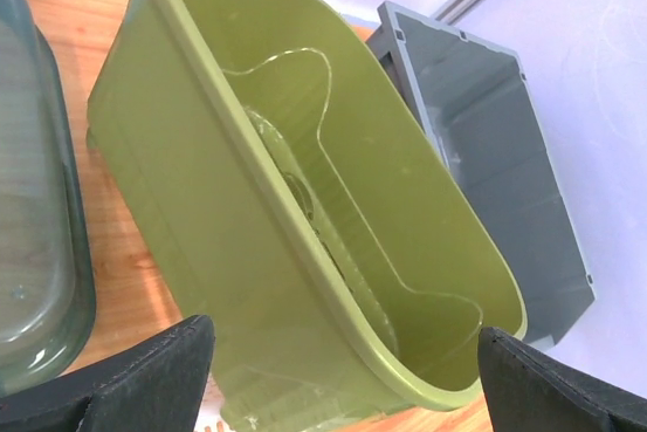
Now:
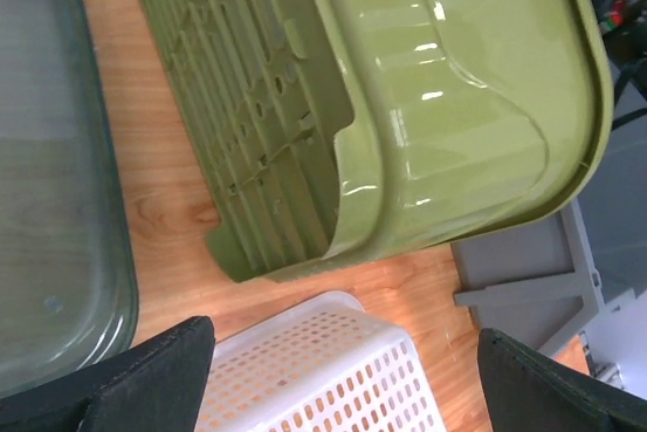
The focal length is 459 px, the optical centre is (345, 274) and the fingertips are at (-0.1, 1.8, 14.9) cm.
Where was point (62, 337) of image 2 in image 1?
[5, 364]
